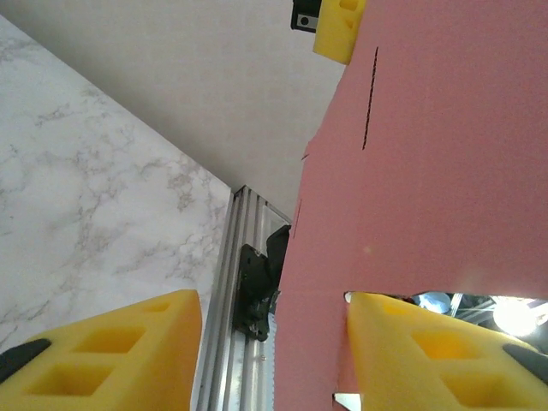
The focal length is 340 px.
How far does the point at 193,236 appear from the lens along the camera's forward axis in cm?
61.9

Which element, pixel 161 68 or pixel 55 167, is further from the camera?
pixel 161 68

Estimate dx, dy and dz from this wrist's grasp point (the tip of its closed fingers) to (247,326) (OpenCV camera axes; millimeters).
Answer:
(-45, 177, 469)

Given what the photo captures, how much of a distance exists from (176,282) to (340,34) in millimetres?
444

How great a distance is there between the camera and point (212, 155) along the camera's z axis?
83.7cm

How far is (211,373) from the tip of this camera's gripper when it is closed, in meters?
0.441

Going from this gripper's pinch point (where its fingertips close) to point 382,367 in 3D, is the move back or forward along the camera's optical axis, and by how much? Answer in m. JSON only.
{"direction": "back", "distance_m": 0.030}

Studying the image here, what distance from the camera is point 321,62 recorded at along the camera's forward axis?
70.6cm

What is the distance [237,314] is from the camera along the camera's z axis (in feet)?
1.864

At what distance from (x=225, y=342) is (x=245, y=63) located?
0.546m

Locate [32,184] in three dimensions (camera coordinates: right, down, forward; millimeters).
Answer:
(-323, -26, 447)

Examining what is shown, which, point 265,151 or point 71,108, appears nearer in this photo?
point 71,108

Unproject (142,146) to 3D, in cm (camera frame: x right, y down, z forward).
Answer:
(-26.0, -11.4, 66.8)

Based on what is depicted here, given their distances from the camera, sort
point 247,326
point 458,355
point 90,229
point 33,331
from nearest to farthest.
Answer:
point 458,355, point 33,331, point 90,229, point 247,326

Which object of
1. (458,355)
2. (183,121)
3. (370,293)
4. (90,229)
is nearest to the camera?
(458,355)

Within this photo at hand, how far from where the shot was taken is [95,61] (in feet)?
2.287

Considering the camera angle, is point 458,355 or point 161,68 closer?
point 458,355

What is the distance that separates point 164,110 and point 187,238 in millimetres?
334

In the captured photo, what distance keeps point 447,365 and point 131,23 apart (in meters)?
0.781

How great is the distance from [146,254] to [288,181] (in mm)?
459

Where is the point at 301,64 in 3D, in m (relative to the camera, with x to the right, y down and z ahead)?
(0.061, -0.295, 0.708)

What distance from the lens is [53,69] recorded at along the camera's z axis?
2.012 feet

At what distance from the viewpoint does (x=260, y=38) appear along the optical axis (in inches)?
26.68

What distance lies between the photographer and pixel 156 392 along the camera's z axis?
6.0 centimetres

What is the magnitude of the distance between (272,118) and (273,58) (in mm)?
133

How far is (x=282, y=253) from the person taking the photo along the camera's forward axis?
0.564 metres

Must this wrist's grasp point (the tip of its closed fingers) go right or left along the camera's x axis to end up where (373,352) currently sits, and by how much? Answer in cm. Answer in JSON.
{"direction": "right", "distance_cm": 2.0}
